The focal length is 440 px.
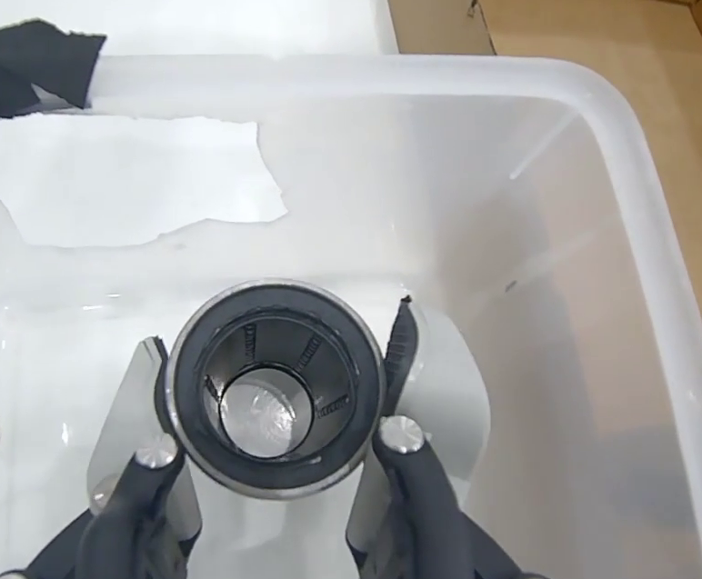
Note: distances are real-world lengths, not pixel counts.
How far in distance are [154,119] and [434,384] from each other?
84 mm

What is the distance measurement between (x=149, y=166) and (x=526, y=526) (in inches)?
5.57

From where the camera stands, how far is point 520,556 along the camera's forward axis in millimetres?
124

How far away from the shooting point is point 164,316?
0.530ft

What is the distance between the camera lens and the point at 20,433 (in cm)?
13.6

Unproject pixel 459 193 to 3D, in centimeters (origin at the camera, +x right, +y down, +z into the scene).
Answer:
(3.1, -2.8, 13.5)

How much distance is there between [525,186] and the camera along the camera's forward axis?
12.4 cm

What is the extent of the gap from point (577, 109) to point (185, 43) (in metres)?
0.19

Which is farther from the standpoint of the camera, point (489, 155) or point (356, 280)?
point (356, 280)

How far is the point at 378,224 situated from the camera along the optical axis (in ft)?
0.49

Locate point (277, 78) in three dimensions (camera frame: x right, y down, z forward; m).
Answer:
(-0.015, -0.043, 0.092)

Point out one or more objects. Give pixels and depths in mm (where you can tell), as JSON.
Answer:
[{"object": "torn white label", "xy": [135, 178], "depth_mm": 107}, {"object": "dark cylindrical sleeve", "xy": [276, 392]}]

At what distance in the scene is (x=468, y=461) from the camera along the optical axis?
9.8 centimetres

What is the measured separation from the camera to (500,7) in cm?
25.4

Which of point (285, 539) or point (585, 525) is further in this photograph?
point (285, 539)

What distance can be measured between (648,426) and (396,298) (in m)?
0.10

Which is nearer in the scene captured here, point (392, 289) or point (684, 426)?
point (684, 426)

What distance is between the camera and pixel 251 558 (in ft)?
0.46
